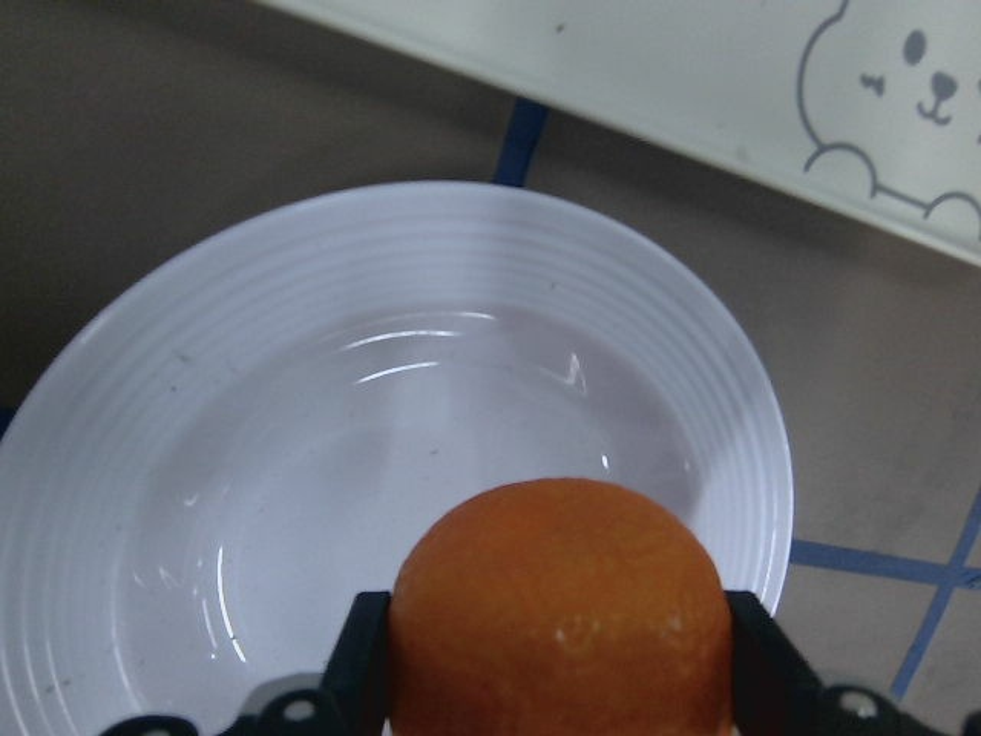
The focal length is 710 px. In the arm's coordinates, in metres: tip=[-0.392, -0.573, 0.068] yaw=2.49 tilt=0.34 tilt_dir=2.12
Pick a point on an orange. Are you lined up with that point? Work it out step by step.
Orange: at (560, 606)
Where the gripper would land: (463, 503)
Error right in the picture ≈ -0.009 m, after correcting for the viewing angle (in raw pixels, the point is right of the landing spot)
Error up in the picture ≈ 0.022 m, after correcting for the viewing angle (in raw pixels, the point is below the landing spot)
Picture right, in the arm's axes = (cos(yaw), sin(yaw)) = (cos(2.49), sin(2.49)) = (-0.795, 0.606)
Picture up, in the arm's axes = (-sin(yaw), cos(yaw)) = (-0.606, -0.795)
Move = error right × picture right + error up × picture up = -0.009 × (-0.795, 0.606) + 0.022 × (-0.606, -0.795) = (-0.006, -0.023) m
Goal = tip + move = (-0.392, -0.573) + (-0.006, -0.023) = (-0.398, -0.596) m
Length of the move = √((-0.006)² + (-0.023)²) = 0.024 m
Lined up (within 0.02 m)? 0.024 ≥ 0.02, so no
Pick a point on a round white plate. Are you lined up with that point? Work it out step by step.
Round white plate: at (230, 460)
Where the gripper would land: (463, 503)
Error right in the picture ≈ -0.066 m
Error up in the picture ≈ 0.030 m
Picture right, in the arm's axes = (cos(yaw), sin(yaw)) = (cos(2.49), sin(2.49)) = (-0.795, 0.606)
Picture up, in the arm's axes = (-sin(yaw), cos(yaw)) = (-0.606, -0.795)
Move = error right × picture right + error up × picture up = -0.066 × (-0.795, 0.606) + 0.030 × (-0.606, -0.795) = (0.034, -0.064) m
Goal = tip + move = (-0.392, -0.573) + (0.034, -0.064) = (-0.358, -0.637) m
Length of the move = √(0.034² + (-0.064)²) = 0.072 m
Lined up (within 0.02 m)? 0.072 ≥ 0.02, so no
